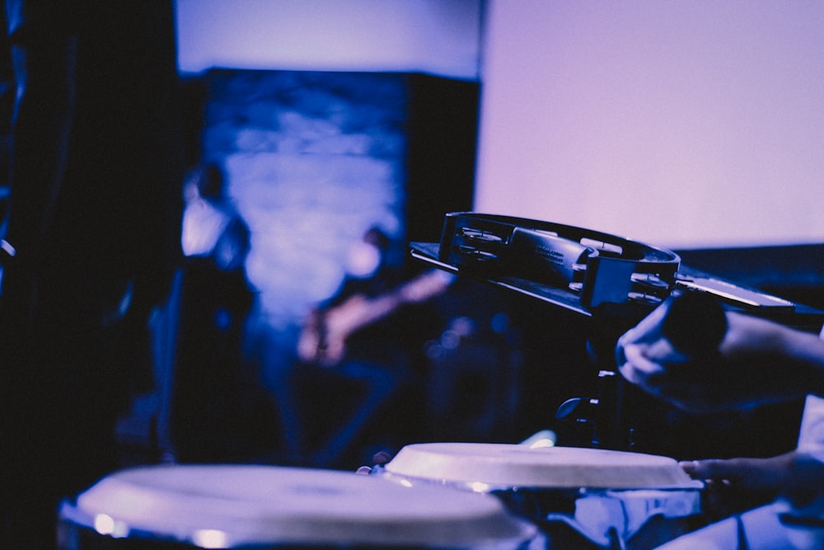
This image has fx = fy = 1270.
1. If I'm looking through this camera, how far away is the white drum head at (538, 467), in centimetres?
116.7 cm
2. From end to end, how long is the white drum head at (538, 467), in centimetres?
29.0 cm
